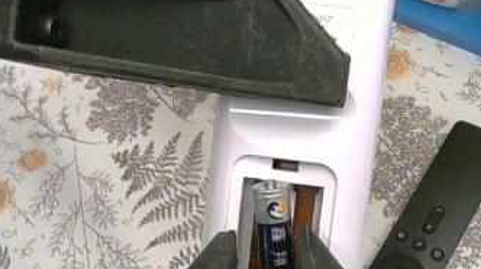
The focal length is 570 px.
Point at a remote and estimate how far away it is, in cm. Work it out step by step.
Position in the image: (407, 266)
Edge pixels: (409, 202), (462, 232)
Apparent size = sqrt((462 - 409)**2 + (232 - 202)**2) = 61 px
Real size ~ 3.6 cm
Depth = focal length * real size / apparent size = 570 * 3.6 / 61 = 33.6 cm
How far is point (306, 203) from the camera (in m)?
0.151
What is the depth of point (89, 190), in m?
0.410
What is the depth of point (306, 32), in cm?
13.6
